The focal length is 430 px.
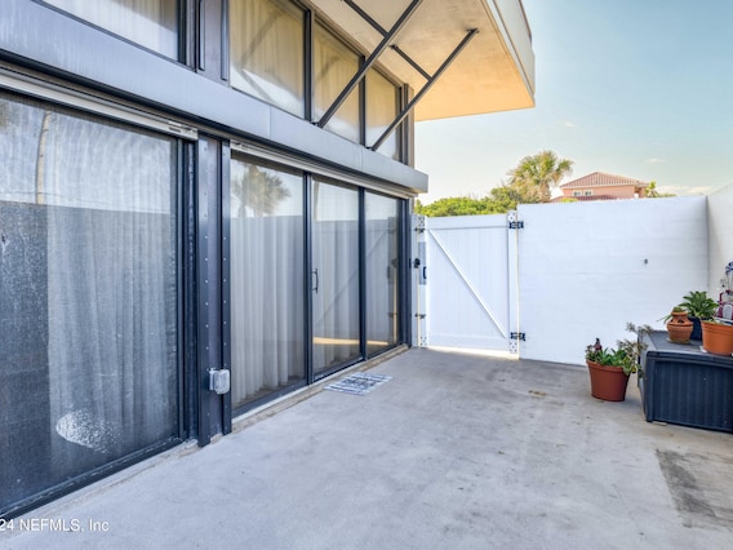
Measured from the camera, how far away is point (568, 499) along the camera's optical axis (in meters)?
2.19

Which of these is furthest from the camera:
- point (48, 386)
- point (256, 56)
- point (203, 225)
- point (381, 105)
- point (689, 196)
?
point (381, 105)

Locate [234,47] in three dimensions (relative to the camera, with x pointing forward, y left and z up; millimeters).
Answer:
(3230, 974, 1679)

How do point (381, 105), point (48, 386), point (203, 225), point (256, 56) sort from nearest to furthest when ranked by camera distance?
point (48, 386)
point (203, 225)
point (256, 56)
point (381, 105)

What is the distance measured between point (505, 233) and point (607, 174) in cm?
2384

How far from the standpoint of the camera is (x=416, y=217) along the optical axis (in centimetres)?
620

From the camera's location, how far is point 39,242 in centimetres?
212

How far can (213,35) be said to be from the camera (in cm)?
293

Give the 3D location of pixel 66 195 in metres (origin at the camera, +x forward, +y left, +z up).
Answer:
(2.23, 1.50, 0.40)

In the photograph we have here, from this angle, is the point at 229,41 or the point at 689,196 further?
the point at 689,196

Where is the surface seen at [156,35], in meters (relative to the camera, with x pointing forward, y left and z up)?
(2.65, 1.26, 1.44)

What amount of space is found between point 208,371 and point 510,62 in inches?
187

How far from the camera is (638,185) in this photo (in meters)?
24.2

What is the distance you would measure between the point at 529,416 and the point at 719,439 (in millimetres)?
1250

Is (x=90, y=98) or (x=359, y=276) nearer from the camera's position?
(x=90, y=98)

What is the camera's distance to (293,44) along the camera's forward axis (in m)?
3.94

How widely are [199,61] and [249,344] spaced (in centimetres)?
201

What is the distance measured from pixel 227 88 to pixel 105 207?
1159mm

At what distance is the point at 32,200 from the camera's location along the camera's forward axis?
6.88 feet

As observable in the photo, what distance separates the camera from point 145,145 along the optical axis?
103 inches

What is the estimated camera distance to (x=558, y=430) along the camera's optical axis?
3129mm

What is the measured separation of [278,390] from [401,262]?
2.89 metres

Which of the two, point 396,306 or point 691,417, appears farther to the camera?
point 396,306
